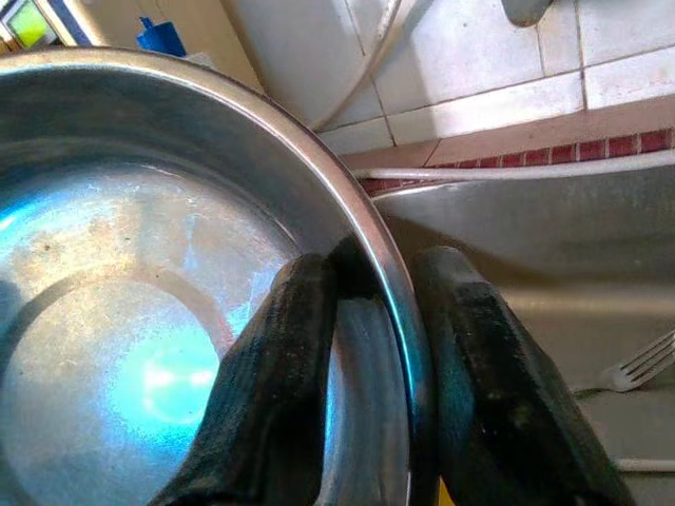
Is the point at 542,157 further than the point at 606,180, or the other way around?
the point at 542,157

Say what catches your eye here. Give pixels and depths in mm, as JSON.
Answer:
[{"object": "fork", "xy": [638, 364], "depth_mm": 320}]

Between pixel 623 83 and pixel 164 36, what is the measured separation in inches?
14.56

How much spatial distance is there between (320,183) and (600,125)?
350 millimetres

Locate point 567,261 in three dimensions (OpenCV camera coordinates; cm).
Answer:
(19.9, 1.2, 36.3)

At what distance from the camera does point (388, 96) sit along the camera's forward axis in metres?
0.45

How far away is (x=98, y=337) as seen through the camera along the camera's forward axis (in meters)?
0.12

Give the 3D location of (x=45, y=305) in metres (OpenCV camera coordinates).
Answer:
(-0.084, 0.016, 0.121)

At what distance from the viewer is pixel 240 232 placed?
0.376ft

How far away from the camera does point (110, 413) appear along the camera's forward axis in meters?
0.12

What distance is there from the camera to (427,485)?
7.1cm

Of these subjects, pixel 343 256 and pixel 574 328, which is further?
pixel 574 328

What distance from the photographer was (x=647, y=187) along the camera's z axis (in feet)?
0.98

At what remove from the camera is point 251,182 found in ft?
0.34

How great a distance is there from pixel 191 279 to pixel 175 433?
1.61 inches

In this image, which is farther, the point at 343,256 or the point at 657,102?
the point at 657,102

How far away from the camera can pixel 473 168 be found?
371 mm

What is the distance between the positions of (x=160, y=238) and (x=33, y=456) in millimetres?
68
